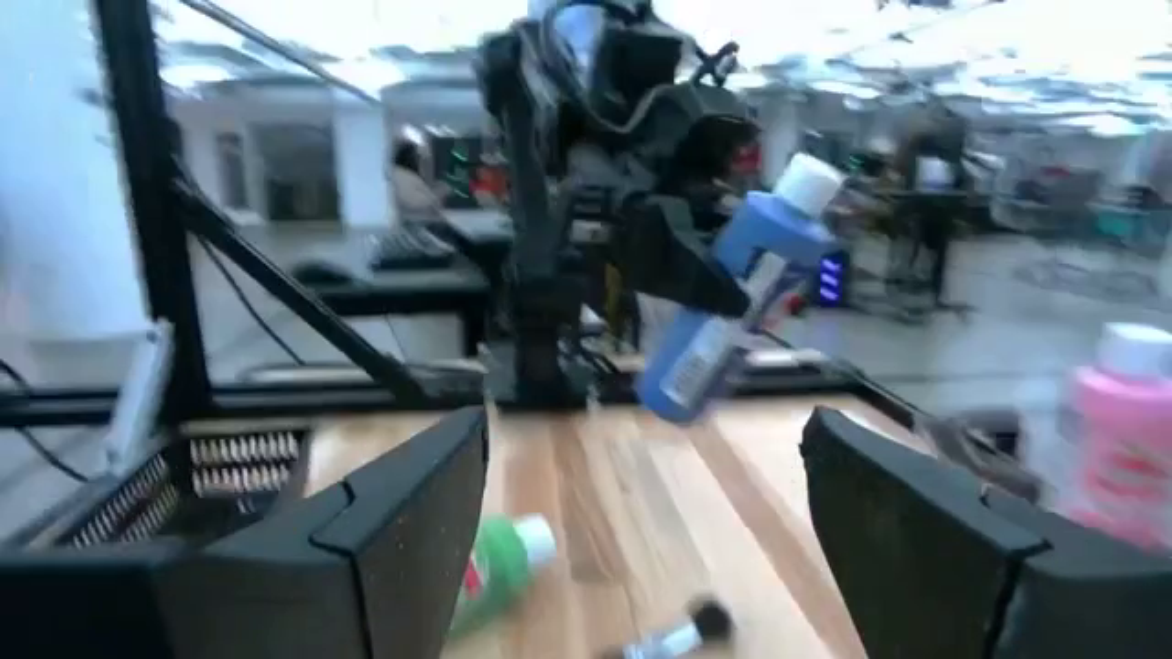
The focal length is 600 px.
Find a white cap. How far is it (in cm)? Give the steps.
Location: (808, 183)
Edge pixels: (787, 169), (830, 199)
Size in the image = √((830 - 787)² + (199 - 169)²) = 52 px
Real size ≈ 2.6 cm
Depth = focal length × real size / size in the image = 600 × 2.6 / 52 = 30.0 cm
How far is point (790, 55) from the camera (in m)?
4.349
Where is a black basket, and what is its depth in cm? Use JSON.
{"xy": [209, 484], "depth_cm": 45.5}
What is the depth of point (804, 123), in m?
4.451
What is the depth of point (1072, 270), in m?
4.652
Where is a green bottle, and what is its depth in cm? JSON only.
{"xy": [515, 548], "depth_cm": 34.0}
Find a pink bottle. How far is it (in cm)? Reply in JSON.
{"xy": [1121, 496], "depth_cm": 31.0}
